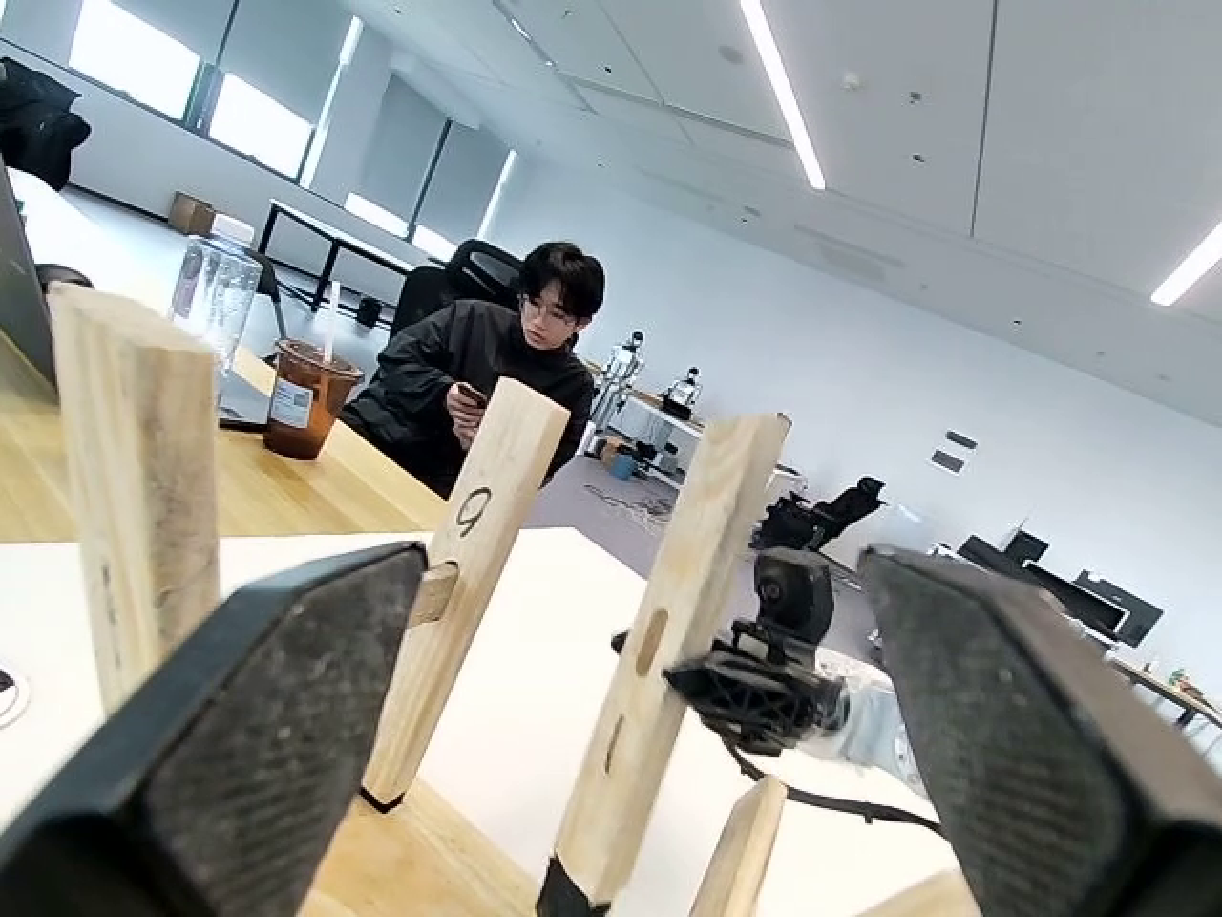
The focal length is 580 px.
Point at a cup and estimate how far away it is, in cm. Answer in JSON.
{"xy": [312, 390], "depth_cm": 65.4}
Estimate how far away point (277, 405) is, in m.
0.657
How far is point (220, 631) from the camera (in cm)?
5.7
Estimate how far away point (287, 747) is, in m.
0.059
